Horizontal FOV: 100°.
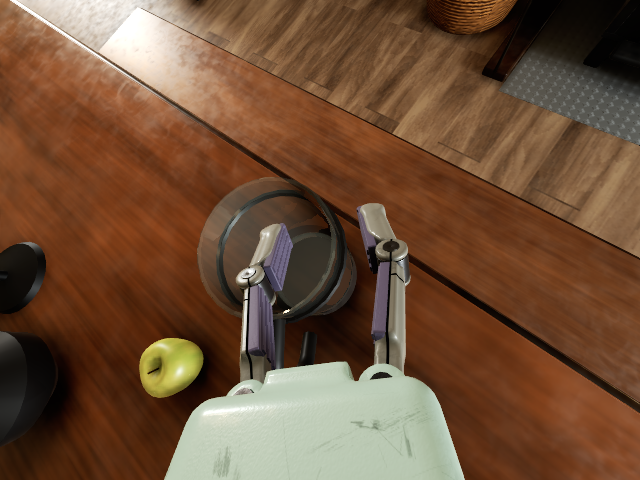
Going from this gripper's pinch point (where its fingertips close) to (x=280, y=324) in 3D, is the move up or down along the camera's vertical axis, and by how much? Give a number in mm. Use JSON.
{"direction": "down", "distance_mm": 57}

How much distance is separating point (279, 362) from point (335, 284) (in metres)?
0.064

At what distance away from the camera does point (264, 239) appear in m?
0.131

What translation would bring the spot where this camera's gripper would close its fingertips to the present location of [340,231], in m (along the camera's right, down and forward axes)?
(0.014, -0.008, 0.072)

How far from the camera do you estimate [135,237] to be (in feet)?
1.363

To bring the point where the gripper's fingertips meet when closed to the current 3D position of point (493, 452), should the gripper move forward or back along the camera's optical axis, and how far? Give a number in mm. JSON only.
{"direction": "forward", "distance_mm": 134}

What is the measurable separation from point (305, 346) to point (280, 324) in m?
0.099

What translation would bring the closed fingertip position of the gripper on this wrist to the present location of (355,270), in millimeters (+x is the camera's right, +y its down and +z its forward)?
(40, 34, 184)

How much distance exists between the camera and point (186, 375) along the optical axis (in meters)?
0.302

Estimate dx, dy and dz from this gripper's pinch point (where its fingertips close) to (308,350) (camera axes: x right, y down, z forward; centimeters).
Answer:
(-1.3, 10.9, 13.8)

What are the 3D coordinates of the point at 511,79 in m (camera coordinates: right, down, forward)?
(0.830, -0.696, 1.161)

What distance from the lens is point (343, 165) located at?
71.7cm

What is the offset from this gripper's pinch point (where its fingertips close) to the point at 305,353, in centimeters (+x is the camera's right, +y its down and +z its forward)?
(-1.6, 11.1, 13.5)

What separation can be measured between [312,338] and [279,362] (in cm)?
10.3

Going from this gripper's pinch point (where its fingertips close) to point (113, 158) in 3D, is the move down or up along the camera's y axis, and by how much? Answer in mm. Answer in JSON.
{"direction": "up", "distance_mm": 143}

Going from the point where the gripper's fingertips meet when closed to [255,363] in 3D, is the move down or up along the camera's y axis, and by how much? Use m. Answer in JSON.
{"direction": "down", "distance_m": 0.035}

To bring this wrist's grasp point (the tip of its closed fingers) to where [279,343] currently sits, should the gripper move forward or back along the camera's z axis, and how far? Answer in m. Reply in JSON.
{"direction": "forward", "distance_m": 0.052}

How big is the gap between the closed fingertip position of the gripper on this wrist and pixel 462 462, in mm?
294

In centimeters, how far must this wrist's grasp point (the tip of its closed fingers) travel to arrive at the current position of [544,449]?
31.8

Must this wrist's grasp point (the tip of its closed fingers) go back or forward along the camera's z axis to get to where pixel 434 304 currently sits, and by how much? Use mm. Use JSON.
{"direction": "forward", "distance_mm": 177}
